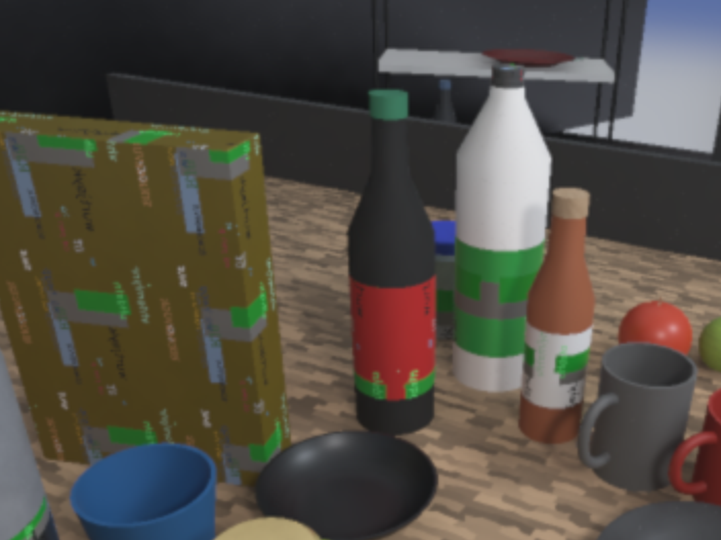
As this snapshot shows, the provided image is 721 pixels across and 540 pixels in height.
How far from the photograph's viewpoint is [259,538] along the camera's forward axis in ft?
1.411

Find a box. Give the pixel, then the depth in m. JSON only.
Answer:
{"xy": [132, 283], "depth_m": 0.619}

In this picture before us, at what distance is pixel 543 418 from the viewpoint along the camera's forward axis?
0.691 metres

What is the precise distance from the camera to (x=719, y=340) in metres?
0.780

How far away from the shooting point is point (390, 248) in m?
0.655

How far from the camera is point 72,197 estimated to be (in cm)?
60.5

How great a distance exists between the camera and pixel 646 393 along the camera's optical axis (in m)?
0.591

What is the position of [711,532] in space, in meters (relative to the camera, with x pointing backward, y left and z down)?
(-0.558, -0.272, 0.204)

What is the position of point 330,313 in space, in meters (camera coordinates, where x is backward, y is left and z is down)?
(-0.974, 0.035, 0.054)

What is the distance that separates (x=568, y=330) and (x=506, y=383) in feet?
0.497

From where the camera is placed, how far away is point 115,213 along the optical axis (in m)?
0.599

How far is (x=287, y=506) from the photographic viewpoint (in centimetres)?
62.7
